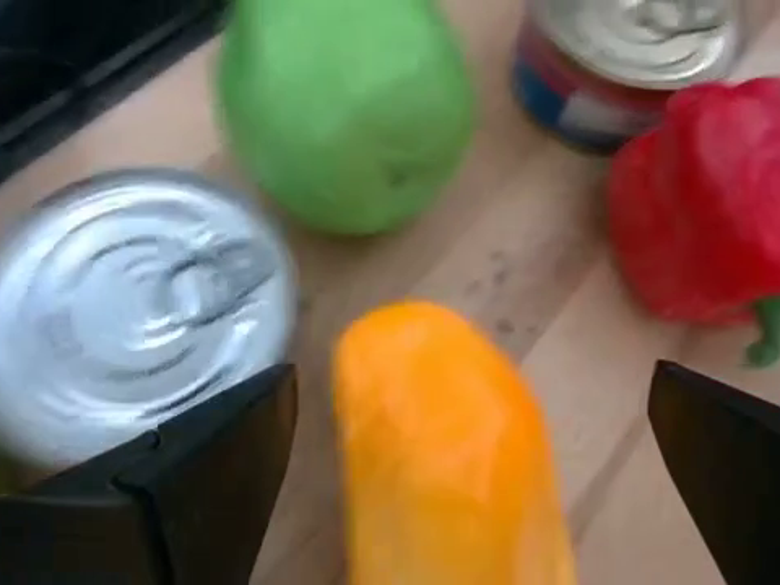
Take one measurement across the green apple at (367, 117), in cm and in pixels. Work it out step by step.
Actual span ≈ 7.3 cm
Opposite edges: (218, 117), (473, 117)
Span in pixels = 473 - 218 = 255 px
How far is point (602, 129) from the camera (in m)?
0.193
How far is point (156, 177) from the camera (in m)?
0.143
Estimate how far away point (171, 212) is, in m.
0.141
